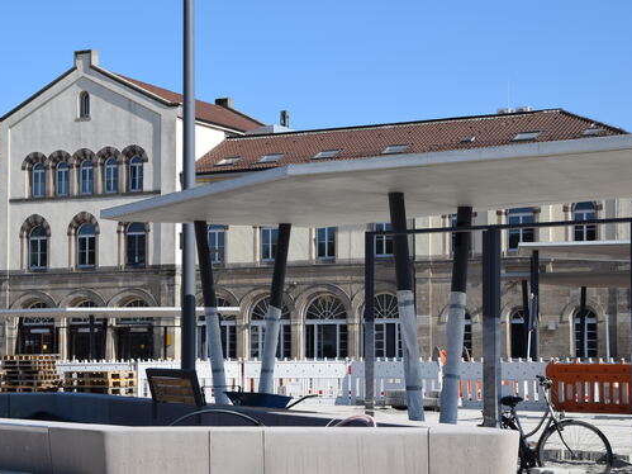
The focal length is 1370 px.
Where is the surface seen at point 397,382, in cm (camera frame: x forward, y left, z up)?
(3002, -177, -316)

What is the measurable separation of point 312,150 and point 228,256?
5.66 metres

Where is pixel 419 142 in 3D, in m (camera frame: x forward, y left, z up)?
(53.65, -4.04, 3.68)

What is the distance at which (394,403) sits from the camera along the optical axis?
27734mm

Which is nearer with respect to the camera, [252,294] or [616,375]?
[616,375]

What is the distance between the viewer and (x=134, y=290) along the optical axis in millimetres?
57169

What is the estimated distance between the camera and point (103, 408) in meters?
18.3

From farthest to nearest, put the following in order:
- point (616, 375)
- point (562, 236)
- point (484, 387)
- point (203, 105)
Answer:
1. point (203, 105)
2. point (562, 236)
3. point (616, 375)
4. point (484, 387)

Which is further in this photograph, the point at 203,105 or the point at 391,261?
the point at 203,105

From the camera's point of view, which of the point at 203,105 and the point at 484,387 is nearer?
the point at 484,387

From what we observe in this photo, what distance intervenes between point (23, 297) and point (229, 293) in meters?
9.68

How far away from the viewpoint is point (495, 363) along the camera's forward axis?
14385 mm

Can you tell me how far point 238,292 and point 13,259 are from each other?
35.1 feet

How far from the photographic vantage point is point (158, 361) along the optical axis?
36.2m

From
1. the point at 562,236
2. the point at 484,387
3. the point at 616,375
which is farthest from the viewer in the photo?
the point at 562,236

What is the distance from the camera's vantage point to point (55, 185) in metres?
58.9

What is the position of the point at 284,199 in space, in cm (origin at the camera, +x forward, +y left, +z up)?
(1715, 40, 47)

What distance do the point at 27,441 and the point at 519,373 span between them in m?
16.0

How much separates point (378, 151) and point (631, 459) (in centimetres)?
3830

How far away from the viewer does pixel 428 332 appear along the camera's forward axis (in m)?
52.8

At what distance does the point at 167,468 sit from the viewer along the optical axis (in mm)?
11981

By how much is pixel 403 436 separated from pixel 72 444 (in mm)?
3047

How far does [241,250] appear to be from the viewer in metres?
56.7
